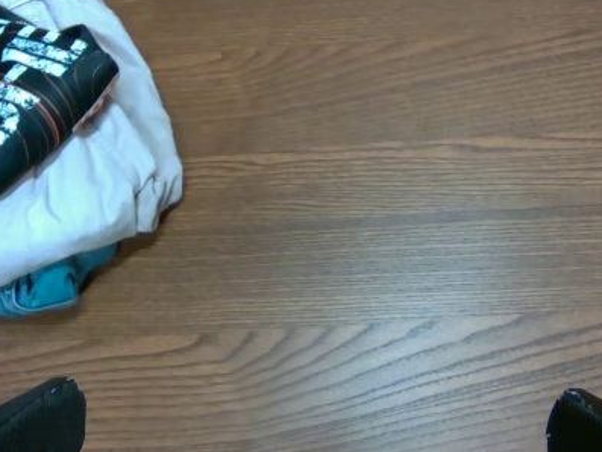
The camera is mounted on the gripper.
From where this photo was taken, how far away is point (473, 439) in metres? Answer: 0.345 m
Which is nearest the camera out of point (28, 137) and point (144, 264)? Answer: point (28, 137)
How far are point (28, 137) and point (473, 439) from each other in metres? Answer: 0.377 m
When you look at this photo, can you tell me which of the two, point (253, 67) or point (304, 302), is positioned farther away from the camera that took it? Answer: point (253, 67)
